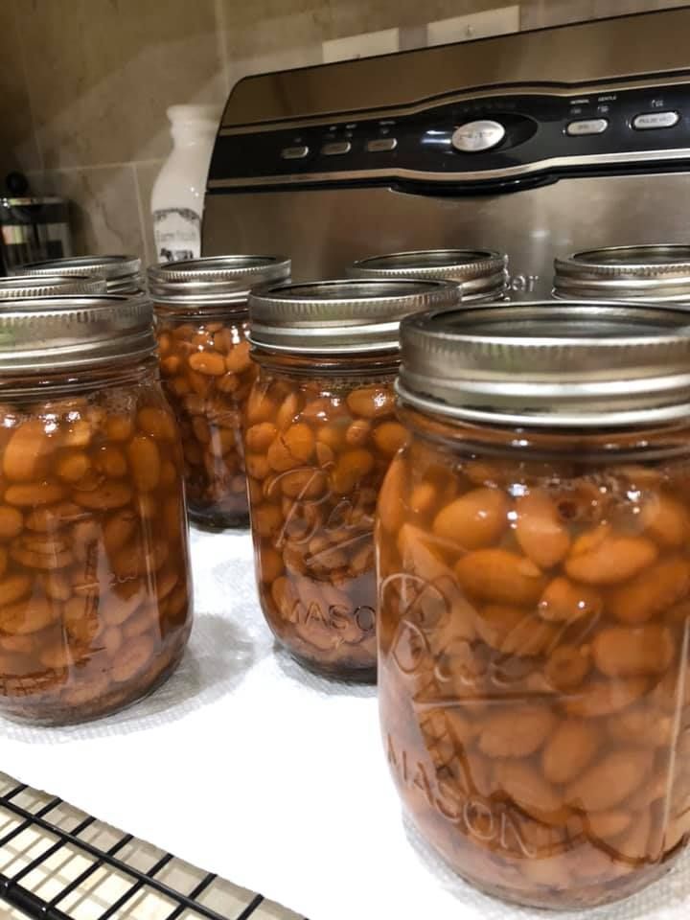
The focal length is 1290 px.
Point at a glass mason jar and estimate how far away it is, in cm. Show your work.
Pixel: (323, 456)
Opposite edges: (311, 666), (334, 281)
Apparent size = √((334 − 311)² + (666 − 281)²) = 386 px
Actual size ≈ 13.3 cm
Depth = focal length × actual size / apparent size = 1290 × 13.3 / 386 = 44.4 cm
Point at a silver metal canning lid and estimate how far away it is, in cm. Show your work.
Pixel: (339, 314)
Opposite edges: (251, 324), (458, 299)
Apparent size = √((458 − 251)² + (324 − 299)²) = 209 px
Actual size ≈ 6.9 cm
Depth = focal length × actual size / apparent size = 1290 × 6.9 / 209 = 42.6 cm
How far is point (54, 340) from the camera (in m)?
0.411
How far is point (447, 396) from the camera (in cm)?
35.0
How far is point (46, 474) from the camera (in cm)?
41.9
